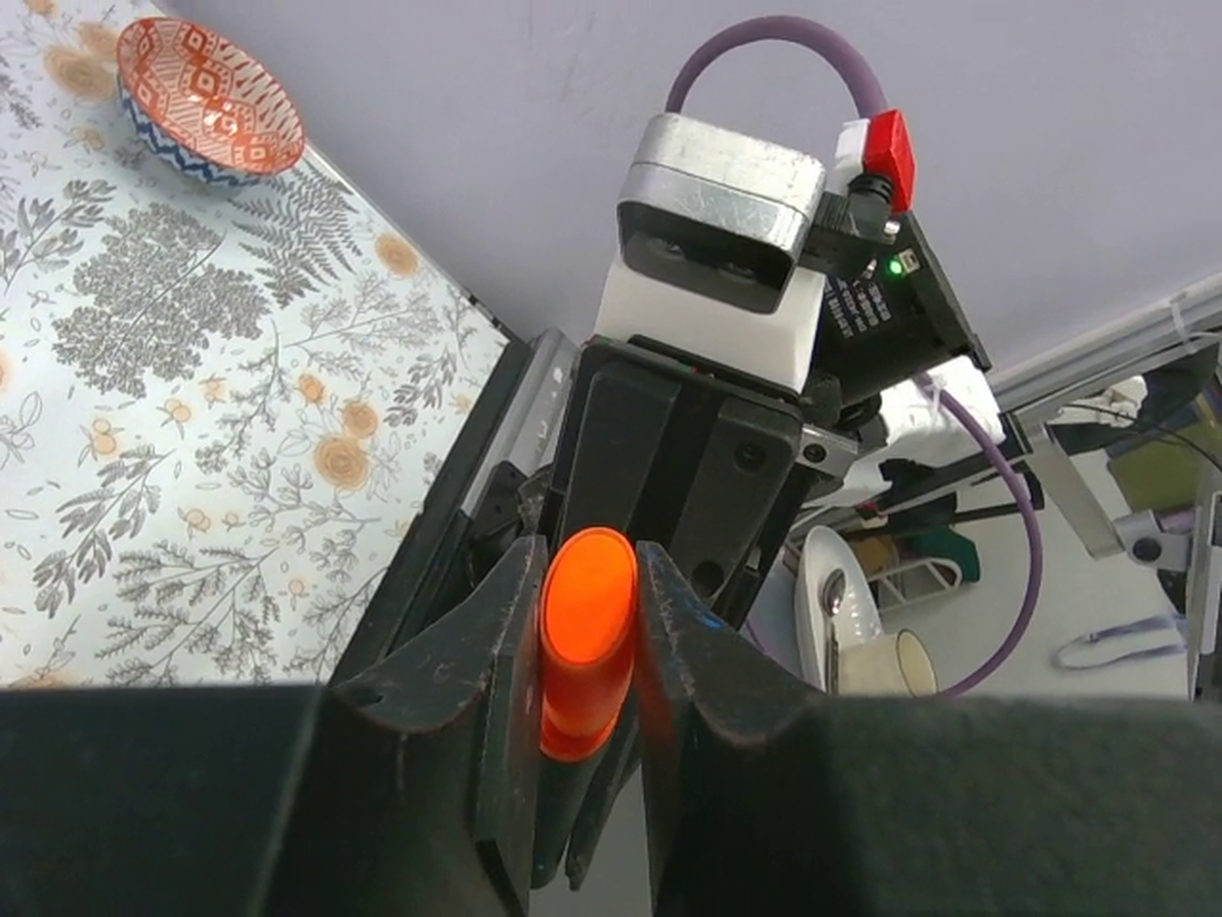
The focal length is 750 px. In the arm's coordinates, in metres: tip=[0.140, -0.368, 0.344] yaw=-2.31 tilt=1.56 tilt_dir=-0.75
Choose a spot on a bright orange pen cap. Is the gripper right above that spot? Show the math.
Bright orange pen cap: at (587, 616)
Going straight down, the gripper lands at: (73, 826)
Gap right in the image ≈ -0.014 m (measured parallel to the ground, though from here the point appears right of the landing spot)
Gap up in the image ≈ -0.023 m (measured parallel to the ground, though from here the point appears above the landing spot)
Image right, in the arm's axes = (cos(yaw), sin(yaw)) = (cos(-2.31), sin(-2.31)) = (-0.674, -0.739)
Image up, in the arm's axes = (-sin(yaw), cos(yaw)) = (0.739, -0.674)
Move = gap right × image right + gap up × image up = -0.014 × (-0.674, -0.739) + (-0.023) × (0.739, -0.674) = (-0.008, 0.026) m
Target = tip + move = (0.140, -0.368) + (-0.008, 0.026) = (0.132, -0.342) m
Distance to move = √((-0.008)² + 0.026²) = 0.027 m
Lined up (within 0.02 m)? 0.027 ≥ 0.02, so no
